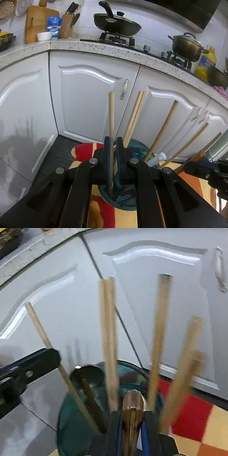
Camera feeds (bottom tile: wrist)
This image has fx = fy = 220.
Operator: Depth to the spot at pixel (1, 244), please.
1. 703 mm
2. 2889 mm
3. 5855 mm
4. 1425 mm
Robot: 1
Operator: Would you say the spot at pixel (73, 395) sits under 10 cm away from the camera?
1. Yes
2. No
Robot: 2
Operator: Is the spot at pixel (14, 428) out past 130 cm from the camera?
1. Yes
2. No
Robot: 2
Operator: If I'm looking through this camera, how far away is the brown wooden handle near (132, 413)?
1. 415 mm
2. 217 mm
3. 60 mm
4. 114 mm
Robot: 4
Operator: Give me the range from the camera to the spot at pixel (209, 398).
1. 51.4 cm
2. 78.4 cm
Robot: 2
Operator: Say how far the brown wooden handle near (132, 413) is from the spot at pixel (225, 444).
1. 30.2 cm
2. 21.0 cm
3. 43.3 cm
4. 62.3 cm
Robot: 2
